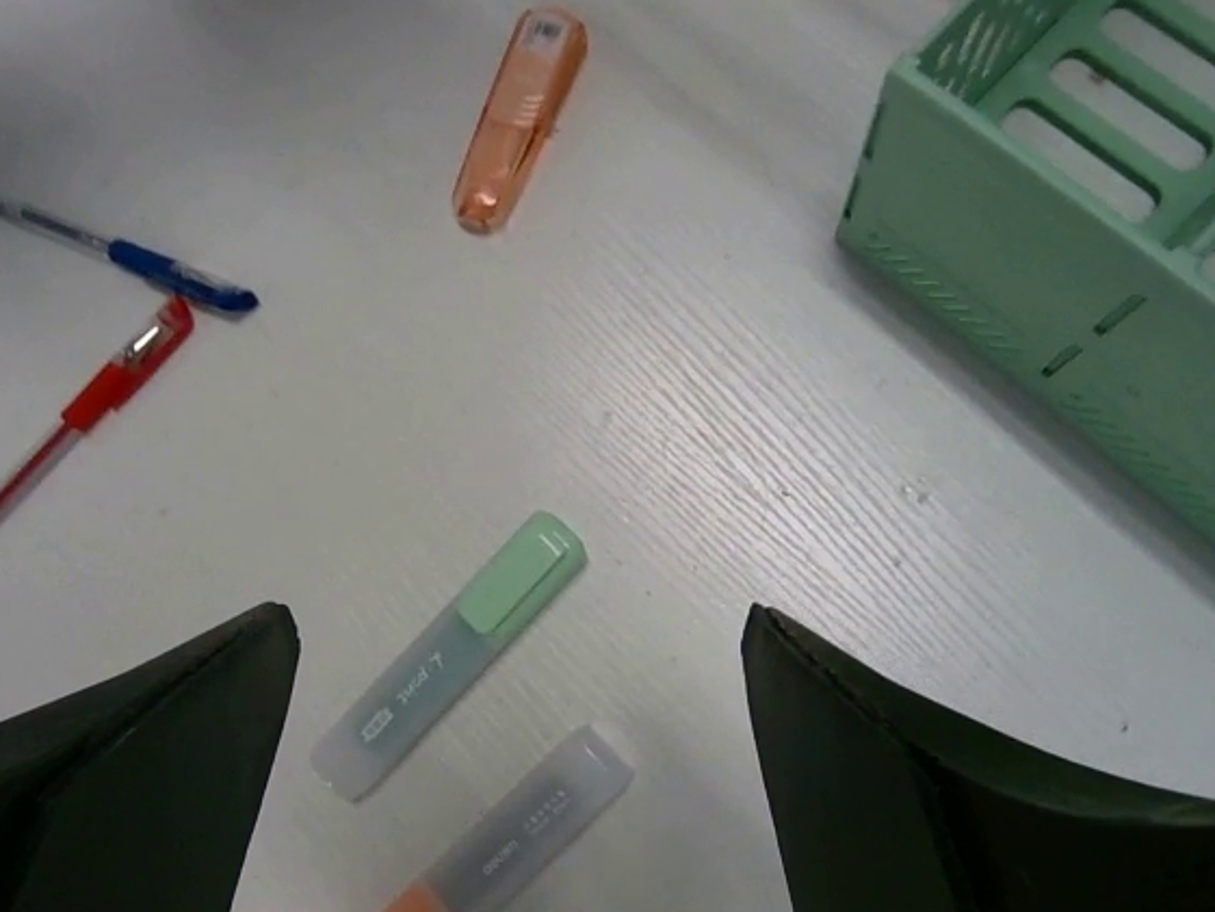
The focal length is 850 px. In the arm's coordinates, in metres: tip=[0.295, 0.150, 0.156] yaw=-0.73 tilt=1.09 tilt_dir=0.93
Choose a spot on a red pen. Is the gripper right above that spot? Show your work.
Red pen: at (150, 347)
Where the gripper would land: (604, 660)
Offset right in the image ≈ -0.175 m
Offset up in the image ≈ 0.119 m
Image right, in the arm's axes = (cos(yaw), sin(yaw)) = (cos(-0.73), sin(-0.73)) = (0.745, -0.667)
Image up, in the arm's axes = (-sin(yaw), cos(yaw)) = (0.667, 0.745)
Move = offset right × image right + offset up × image up = -0.175 × (0.745, -0.667) + 0.119 × (0.667, 0.745) = (-0.051, 0.205) m
Goal = tip + move = (0.295, 0.150) + (-0.051, 0.205) = (0.244, 0.355) m
Distance to move = √((-0.051)² + 0.205²) = 0.211 m
Lined up (within 0.02 m)? 0.211 ≥ 0.02, so no
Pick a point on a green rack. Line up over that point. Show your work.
Green rack: at (1094, 302)
Where the gripper would land: (604, 660)
Offset right in the image ≈ 0.135 m
Offset up in the image ≈ 0.089 m
Image right, in the arm's axes = (cos(yaw), sin(yaw)) = (cos(-0.73), sin(-0.73)) = (0.745, -0.667)
Image up, in the arm's axes = (-sin(yaw), cos(yaw)) = (0.667, 0.745)
Move = offset right × image right + offset up × image up = 0.135 × (0.745, -0.667) + 0.089 × (0.667, 0.745) = (0.160, -0.024) m
Goal = tip + move = (0.295, 0.150) + (0.160, -0.024) = (0.455, 0.126) m
Distance to move = √(0.160² + (-0.024)²) = 0.162 m
Lined up before the move (within 0.02 m)? 0.162 ≥ 0.02, so no
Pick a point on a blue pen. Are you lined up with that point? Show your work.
Blue pen: at (141, 261)
Where the gripper would land: (604, 660)
Offset right in the image ≈ -0.181 m
Offset up in the image ≈ 0.155 m
Image right, in the arm's axes = (cos(yaw), sin(yaw)) = (cos(-0.73), sin(-0.73)) = (0.745, -0.667)
Image up, in the arm's axes = (-sin(yaw), cos(yaw)) = (0.667, 0.745)
Move = offset right × image right + offset up × image up = -0.181 × (0.745, -0.667) + 0.155 × (0.667, 0.745) = (-0.031, 0.236) m
Goal = tip + move = (0.295, 0.150) + (-0.031, 0.236) = (0.264, 0.386) m
Distance to move = √((-0.031)² + 0.236²) = 0.238 m
Lined up (within 0.02 m)? 0.238 ≥ 0.02, so no
